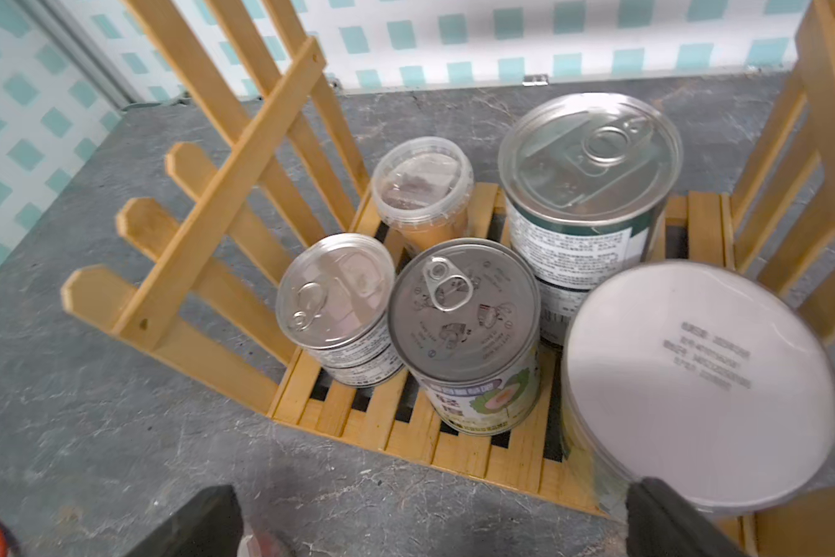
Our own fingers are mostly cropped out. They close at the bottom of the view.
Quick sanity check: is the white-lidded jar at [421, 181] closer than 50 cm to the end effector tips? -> Yes
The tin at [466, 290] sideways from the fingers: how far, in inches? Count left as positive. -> -0.7
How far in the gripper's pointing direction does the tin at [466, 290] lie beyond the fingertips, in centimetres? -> 12.6
